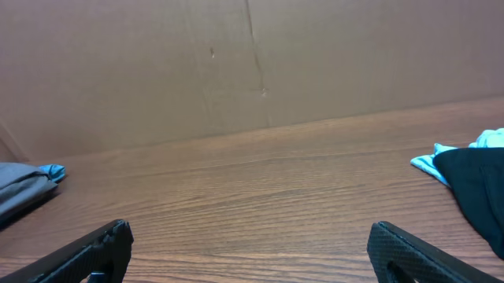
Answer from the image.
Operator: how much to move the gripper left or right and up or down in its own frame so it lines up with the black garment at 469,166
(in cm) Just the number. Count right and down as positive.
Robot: +28.2, +9.4
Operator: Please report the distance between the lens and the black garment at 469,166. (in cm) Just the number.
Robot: 32.6
